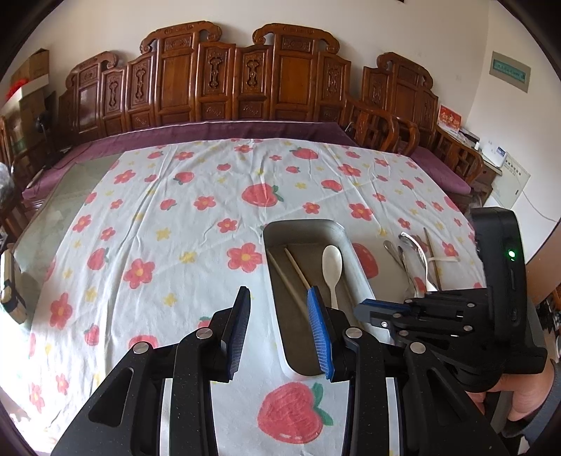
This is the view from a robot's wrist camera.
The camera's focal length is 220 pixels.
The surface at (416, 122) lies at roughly 119.4 centimeters from the camera.
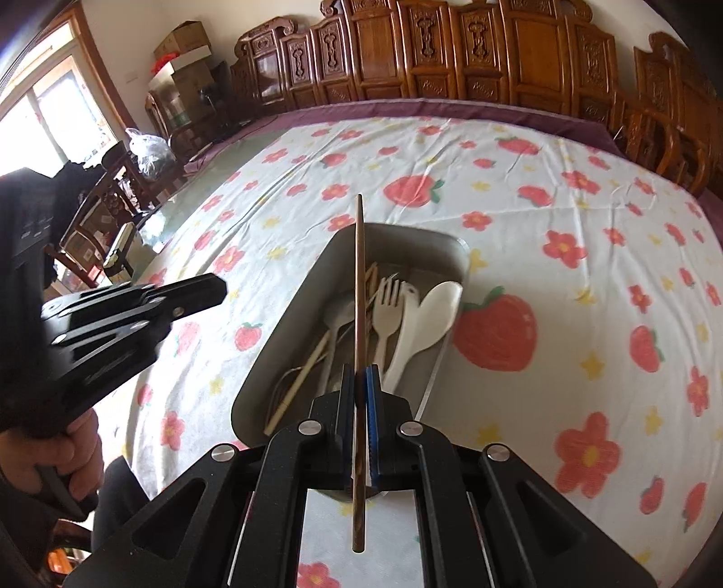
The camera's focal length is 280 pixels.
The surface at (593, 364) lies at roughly 17.2 centimeters from the camera.
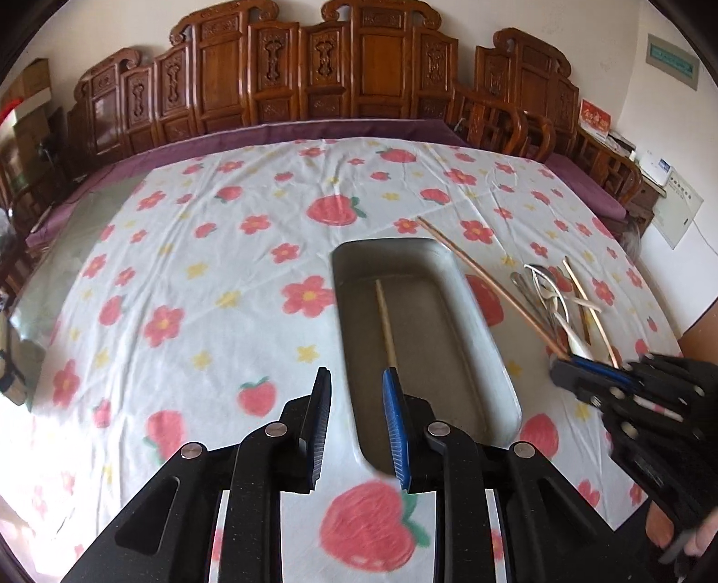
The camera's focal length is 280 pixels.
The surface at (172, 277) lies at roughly 30.3 centimeters from the camera.
